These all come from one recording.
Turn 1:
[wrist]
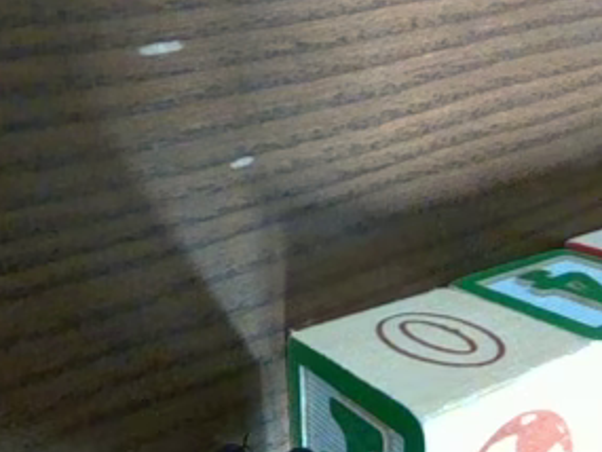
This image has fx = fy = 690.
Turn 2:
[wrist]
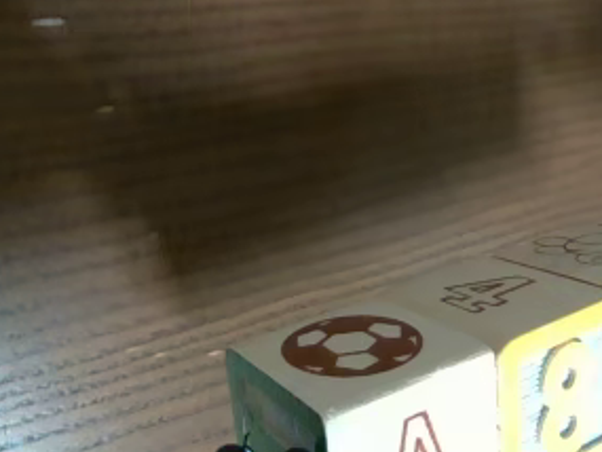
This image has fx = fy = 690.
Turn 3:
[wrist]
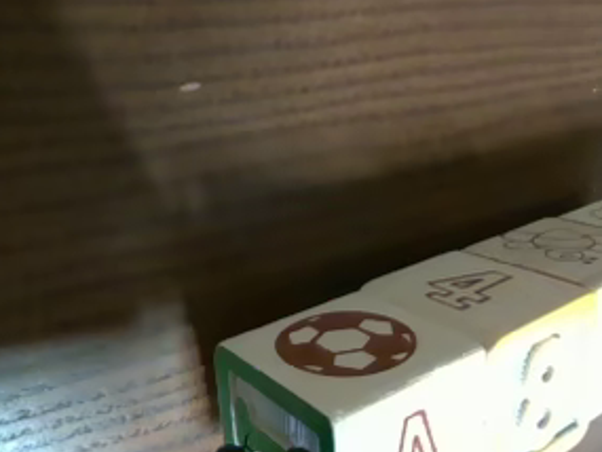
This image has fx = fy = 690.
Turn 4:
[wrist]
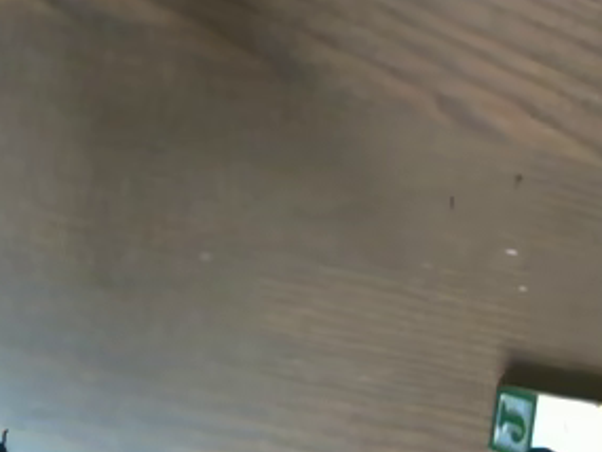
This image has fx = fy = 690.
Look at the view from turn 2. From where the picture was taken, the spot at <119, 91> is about 0.126 m away.
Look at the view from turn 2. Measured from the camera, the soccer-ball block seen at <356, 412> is 0.087 m away.
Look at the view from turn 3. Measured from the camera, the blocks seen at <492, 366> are 0.106 m away.
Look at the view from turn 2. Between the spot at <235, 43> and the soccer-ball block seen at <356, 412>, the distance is 0.083 m.
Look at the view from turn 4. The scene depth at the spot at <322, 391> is 0.289 m.
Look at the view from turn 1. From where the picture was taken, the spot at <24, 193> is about 0.076 m away.
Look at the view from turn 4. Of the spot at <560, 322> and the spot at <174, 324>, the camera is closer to the spot at <174, 324>.
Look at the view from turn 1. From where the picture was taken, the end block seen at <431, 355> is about 0.088 m away.
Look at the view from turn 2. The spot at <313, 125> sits 0.156 m from the camera.
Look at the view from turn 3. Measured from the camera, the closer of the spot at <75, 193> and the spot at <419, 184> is the spot at <75, 193>.
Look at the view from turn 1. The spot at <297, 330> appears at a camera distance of 0.101 m.
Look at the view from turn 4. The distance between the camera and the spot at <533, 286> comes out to 0.327 m.
